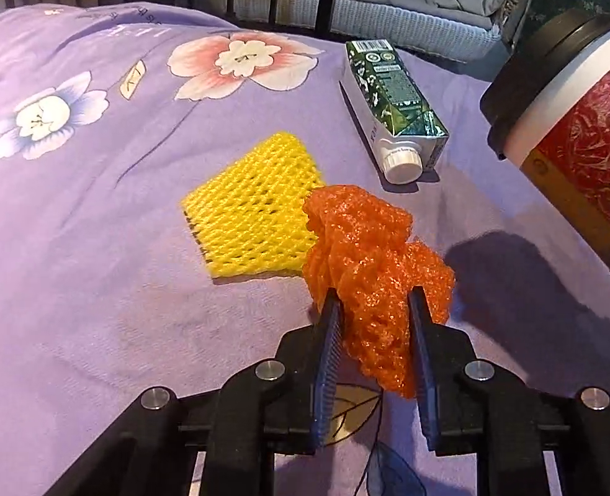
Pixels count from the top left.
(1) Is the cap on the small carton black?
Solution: No, the carton's cap is white.
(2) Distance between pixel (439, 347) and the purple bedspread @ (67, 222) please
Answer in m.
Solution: 0.245 m
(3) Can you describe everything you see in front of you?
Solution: My gripper is holding a crumpled, bumpy orange item above a purple cloth printed with flowers and leaves. A yellow mesh piece and a green and white carton lie on the cloth, and part of a red container with a dark lid shows at the right. Something pale and ribbed is visible behind dark bars at the top.
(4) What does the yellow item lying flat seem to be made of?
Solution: It seems to be made of soft plastic foam netting.
